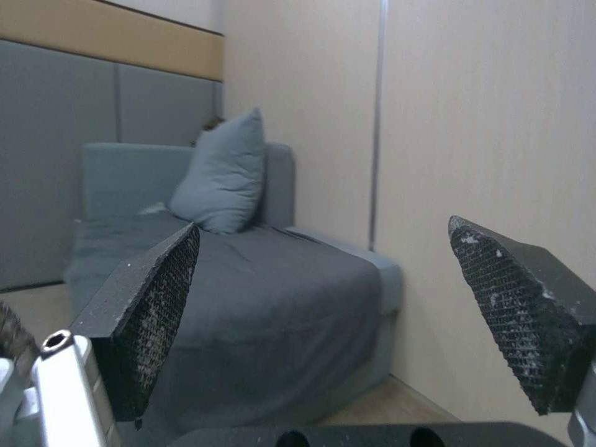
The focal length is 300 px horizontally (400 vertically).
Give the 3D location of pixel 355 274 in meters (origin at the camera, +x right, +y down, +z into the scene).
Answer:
(0.150, 0.098, 0.794)

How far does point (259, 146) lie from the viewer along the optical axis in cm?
117.9

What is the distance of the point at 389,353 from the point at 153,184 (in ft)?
4.30

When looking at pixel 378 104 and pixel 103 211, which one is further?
pixel 103 211

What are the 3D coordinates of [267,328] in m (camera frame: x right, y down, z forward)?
(-0.062, 0.157, 0.606)

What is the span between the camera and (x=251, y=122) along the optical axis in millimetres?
1160

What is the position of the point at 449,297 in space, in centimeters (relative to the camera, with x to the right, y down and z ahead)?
(37.8, 13.6, 75.3)

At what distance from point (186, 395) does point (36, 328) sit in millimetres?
934

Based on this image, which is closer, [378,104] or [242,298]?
[242,298]

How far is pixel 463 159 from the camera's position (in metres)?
0.67

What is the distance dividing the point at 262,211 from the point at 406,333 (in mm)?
637

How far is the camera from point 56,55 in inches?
56.57

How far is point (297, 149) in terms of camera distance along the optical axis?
118.8cm

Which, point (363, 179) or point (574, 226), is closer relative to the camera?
point (574, 226)

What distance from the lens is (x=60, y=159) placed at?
1476 mm

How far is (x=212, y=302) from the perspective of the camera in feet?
1.84

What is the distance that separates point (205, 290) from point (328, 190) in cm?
57.6

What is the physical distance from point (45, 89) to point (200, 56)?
79.5cm

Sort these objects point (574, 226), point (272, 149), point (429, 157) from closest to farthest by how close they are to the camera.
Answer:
point (574, 226) < point (429, 157) < point (272, 149)

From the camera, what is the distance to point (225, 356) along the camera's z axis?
21.68 inches

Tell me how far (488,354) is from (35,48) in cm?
198.5

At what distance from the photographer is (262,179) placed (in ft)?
3.94

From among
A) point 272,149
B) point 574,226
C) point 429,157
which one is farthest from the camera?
point 272,149
